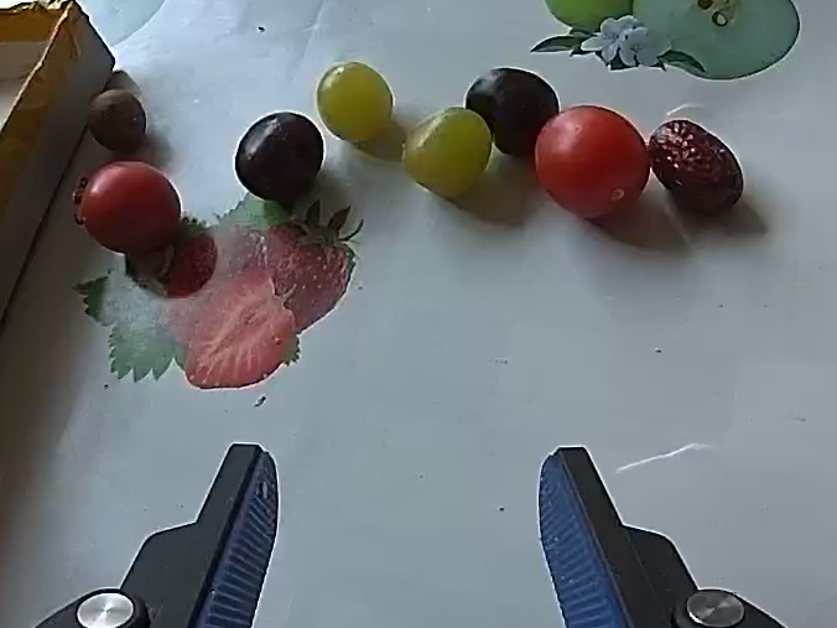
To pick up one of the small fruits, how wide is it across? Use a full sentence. The estimated width of one of the small fruits is 26 mm.
